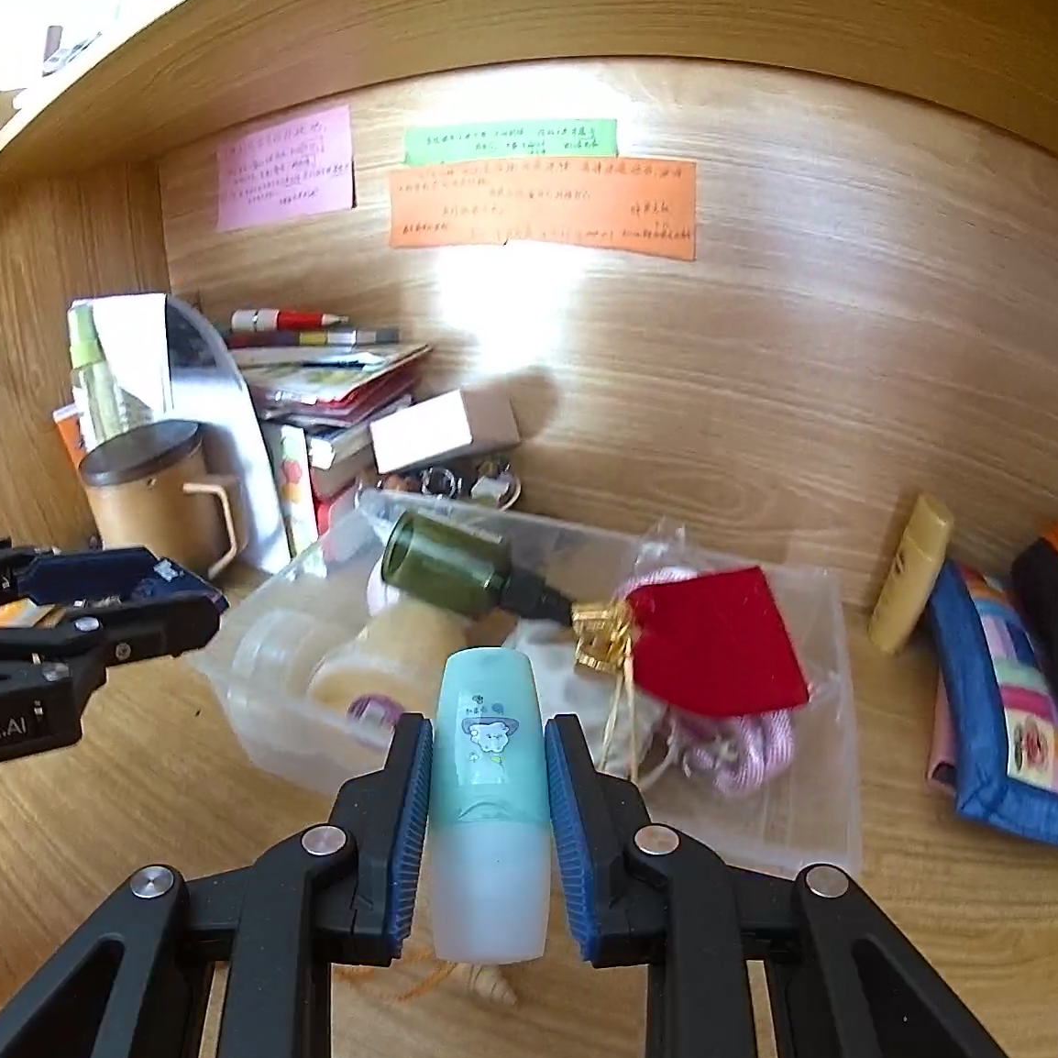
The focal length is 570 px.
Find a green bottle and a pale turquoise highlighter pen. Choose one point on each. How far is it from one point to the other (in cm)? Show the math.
Green bottle: pixel (463, 570), depth: about 25.7 cm
Pale turquoise highlighter pen: pixel (489, 769), depth: about 10.6 cm
Difference in the image plane: about 4.6 cm
Depth difference = 25.7 - 10.6 = 15.1 cm
Total distance = sqrt(difference in the image plane^2 + depth difference^2) = sqrt(4.6^2 + 15.1^2) = 15.8 cm
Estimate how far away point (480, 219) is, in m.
0.311
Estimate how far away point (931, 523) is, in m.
0.248
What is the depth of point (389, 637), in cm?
23.6
